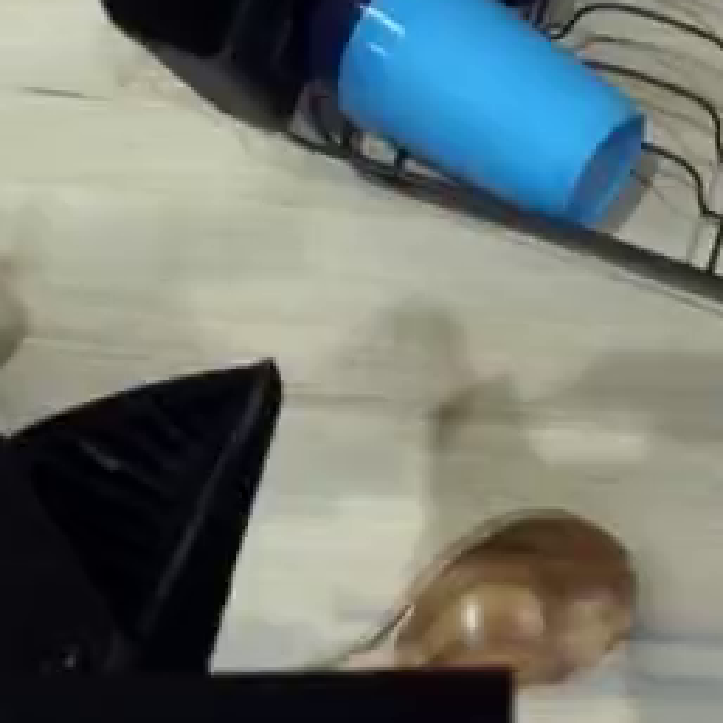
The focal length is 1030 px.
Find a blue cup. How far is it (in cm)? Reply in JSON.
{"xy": [448, 77], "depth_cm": 37.6}
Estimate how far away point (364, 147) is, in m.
0.475
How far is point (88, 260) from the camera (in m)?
0.470
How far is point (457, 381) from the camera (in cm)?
46.0
